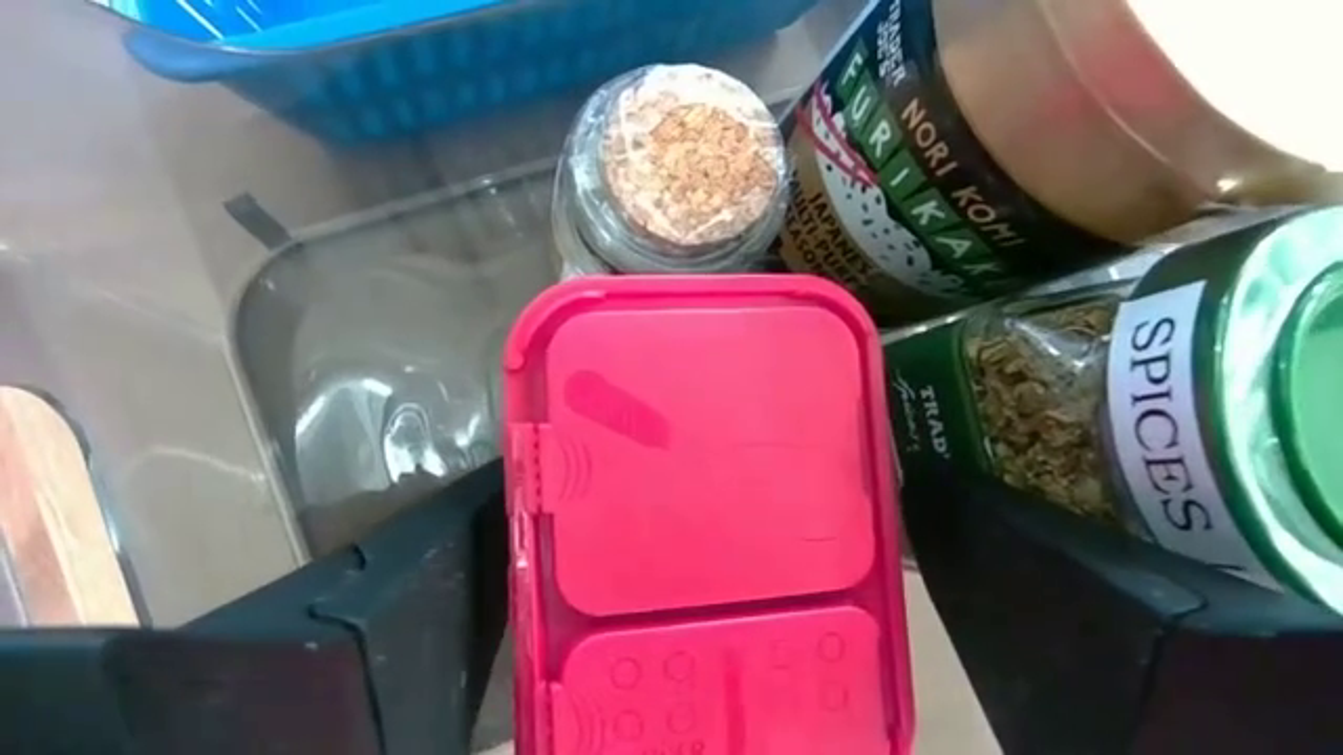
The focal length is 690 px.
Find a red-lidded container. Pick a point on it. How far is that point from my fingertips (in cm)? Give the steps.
Where the fingertips would meet: at (734, 491), depth ≈ 10.9 cm
Red-lidded container: at (706, 504), depth ≈ 7.8 cm
Forward = object depth − fingertip depth = 7.8 − 10.9 = -3.1 cm
Right of the fingertips ≈ -0.6 cm
Down from the fingertips ≈ -0.4 cm
Total distance = √(forward² + right² + down²) = √((-3.1)² + (-0.6)² + (-0.4)²) = 3.2 cm
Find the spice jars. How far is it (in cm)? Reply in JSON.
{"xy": [1111, 399], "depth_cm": 7.7}
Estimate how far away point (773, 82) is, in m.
0.180
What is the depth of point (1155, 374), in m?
0.072
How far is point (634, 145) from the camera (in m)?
0.109
